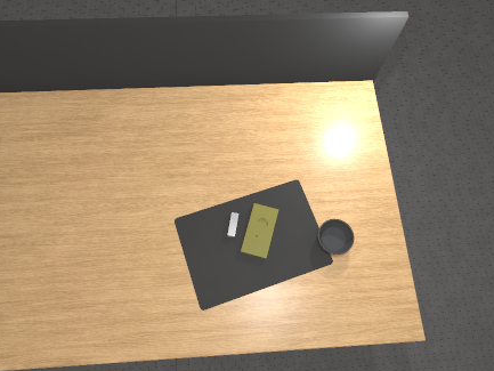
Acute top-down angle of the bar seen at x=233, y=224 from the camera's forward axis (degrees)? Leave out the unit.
5
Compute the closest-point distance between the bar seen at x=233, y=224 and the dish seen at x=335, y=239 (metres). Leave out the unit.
0.241
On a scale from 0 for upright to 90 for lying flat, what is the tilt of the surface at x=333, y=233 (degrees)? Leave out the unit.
88
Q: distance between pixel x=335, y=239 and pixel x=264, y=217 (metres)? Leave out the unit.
0.225
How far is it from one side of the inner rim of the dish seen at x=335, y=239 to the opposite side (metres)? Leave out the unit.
0.099
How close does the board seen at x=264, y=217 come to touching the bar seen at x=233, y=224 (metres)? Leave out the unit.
0.028
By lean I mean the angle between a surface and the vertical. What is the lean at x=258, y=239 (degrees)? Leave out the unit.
90
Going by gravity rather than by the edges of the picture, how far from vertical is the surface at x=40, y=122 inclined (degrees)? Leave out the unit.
90
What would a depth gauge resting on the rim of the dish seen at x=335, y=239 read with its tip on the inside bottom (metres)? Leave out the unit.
0.029
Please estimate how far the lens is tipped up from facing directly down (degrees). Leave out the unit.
21
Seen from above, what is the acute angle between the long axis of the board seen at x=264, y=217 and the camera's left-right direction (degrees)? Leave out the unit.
75
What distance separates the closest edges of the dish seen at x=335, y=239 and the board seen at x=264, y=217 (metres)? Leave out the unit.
0.129
